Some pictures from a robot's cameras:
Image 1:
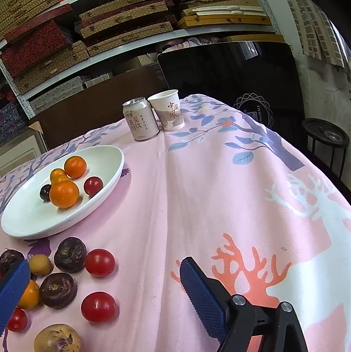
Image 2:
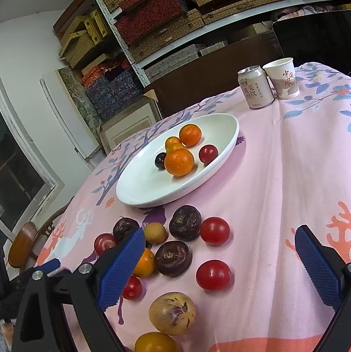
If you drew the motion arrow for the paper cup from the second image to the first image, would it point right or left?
Left
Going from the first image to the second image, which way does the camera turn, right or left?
Left
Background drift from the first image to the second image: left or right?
Right
